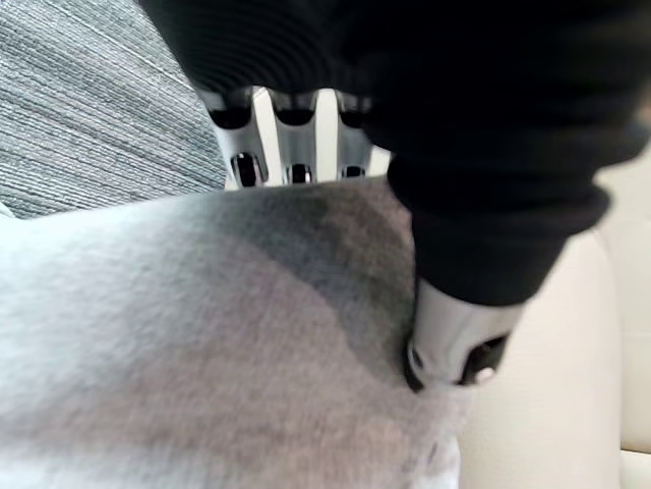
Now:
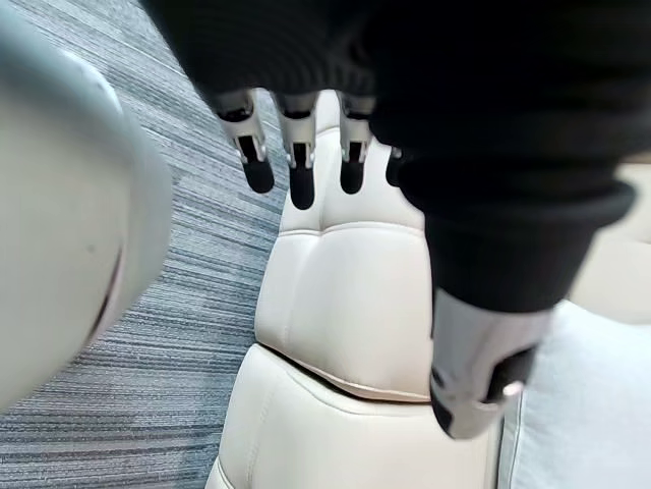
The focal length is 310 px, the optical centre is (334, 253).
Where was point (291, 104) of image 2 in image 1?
on the gripper
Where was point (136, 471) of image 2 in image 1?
out of view
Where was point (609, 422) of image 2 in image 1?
out of view
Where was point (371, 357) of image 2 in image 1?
out of view
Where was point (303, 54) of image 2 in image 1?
on the gripper
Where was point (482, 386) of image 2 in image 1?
on the gripper
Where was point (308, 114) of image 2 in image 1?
on the gripper
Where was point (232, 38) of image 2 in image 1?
on the gripper
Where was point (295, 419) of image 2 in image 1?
out of view
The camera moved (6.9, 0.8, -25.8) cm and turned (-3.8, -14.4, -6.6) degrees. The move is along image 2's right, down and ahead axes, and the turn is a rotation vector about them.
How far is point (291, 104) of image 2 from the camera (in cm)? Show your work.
In image 1: it moves with the camera, so can't triangulate
Estimated depth ≈ 12.5 cm
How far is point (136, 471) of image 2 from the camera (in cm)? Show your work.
In image 1: out of view, so can't triangulate
Estimated depth ≈ 50.2 cm
